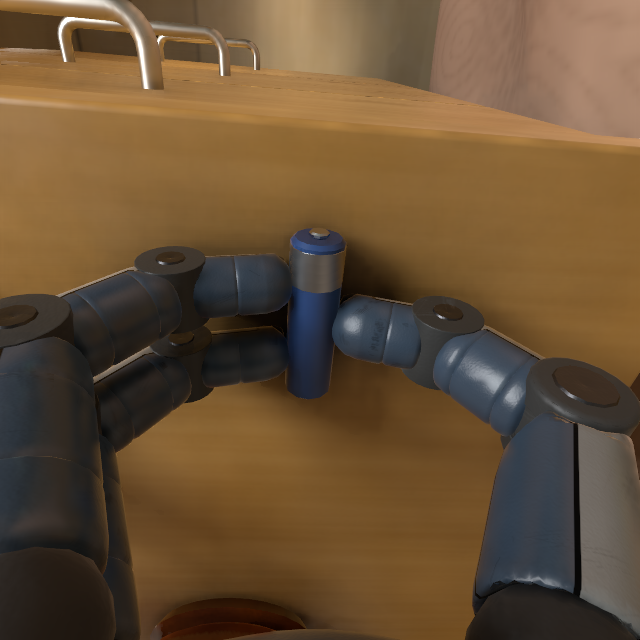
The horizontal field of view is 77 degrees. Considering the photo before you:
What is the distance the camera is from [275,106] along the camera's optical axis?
15.1cm

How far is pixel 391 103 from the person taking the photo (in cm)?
20.9

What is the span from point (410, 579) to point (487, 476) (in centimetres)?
8.6

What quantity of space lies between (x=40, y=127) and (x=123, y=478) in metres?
0.127

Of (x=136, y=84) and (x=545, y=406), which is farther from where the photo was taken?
(x=136, y=84)

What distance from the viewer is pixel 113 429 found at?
8.7cm

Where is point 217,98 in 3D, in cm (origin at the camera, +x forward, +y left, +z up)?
(15.9, 4.0, 8.7)

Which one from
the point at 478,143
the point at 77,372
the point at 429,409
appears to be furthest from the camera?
the point at 429,409

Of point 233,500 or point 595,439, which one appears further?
point 233,500

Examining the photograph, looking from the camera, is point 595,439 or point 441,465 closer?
point 595,439

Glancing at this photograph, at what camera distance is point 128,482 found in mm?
161

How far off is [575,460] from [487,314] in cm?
6.3

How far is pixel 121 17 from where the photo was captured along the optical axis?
6.19 inches

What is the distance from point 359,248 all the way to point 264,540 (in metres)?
0.147

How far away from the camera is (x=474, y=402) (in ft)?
0.300

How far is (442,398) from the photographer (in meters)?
0.140

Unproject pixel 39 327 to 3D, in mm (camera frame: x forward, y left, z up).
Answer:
(68, 47, -1)

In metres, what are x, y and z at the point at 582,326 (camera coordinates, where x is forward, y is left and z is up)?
(0.125, -0.081, -0.002)

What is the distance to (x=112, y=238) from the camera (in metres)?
0.106

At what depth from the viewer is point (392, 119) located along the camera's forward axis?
0.350 feet

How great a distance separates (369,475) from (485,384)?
0.089 meters

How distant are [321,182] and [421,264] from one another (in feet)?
0.117

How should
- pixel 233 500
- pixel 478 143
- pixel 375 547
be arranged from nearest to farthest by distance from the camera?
1. pixel 478 143
2. pixel 233 500
3. pixel 375 547
